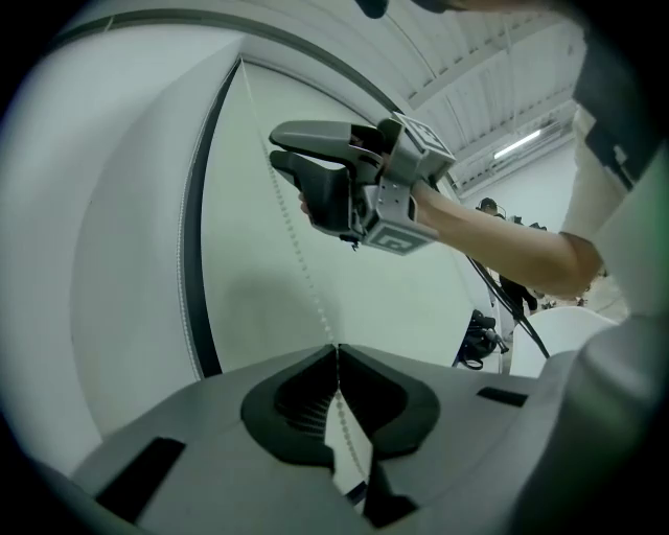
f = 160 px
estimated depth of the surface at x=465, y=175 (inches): 90.5
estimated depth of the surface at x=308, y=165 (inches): 6.0
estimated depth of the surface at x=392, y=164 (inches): 4.3
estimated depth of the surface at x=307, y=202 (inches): 6.3
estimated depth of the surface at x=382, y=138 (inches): 4.5
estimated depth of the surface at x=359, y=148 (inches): 4.4
